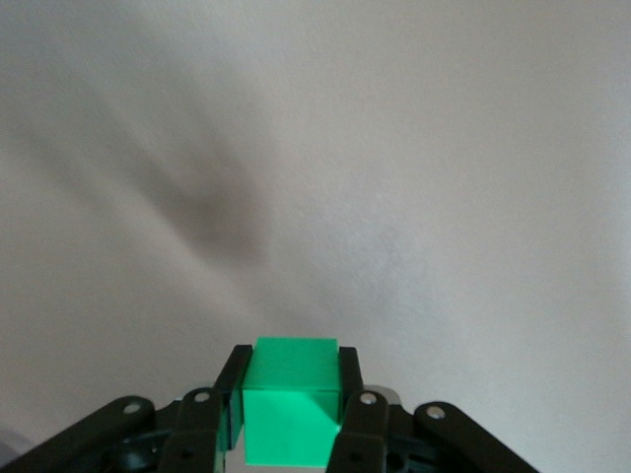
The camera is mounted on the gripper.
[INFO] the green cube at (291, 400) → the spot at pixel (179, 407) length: 35 millimeters
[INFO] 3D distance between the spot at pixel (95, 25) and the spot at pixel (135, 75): 25 millimeters
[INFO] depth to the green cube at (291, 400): 127 millimeters
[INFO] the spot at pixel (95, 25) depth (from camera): 174 millimeters
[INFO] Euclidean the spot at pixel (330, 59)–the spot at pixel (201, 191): 99 millimeters
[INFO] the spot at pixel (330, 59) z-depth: 200 millimeters
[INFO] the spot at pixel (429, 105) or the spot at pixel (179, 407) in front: The spot at pixel (179, 407)
